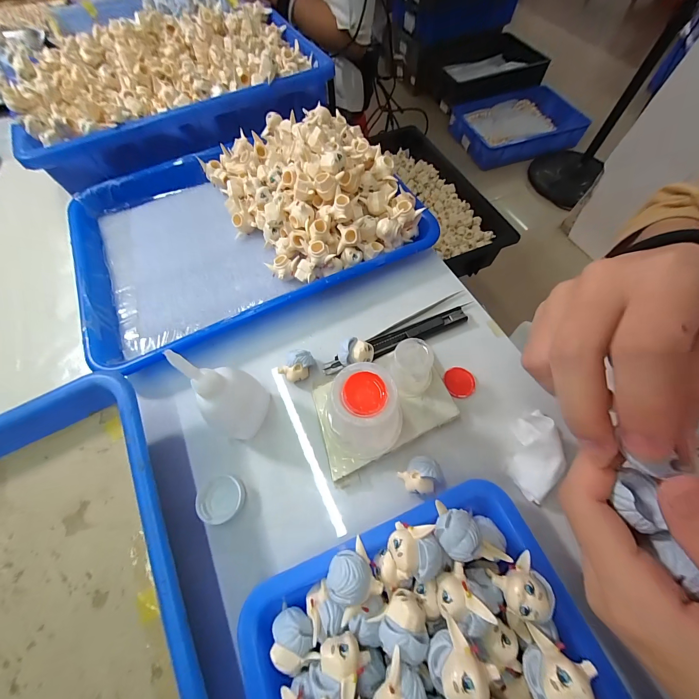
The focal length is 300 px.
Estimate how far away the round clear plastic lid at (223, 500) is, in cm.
20.8
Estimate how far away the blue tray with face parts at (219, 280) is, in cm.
29.6
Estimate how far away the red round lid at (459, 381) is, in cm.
24.4
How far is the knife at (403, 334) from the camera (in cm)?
26.1
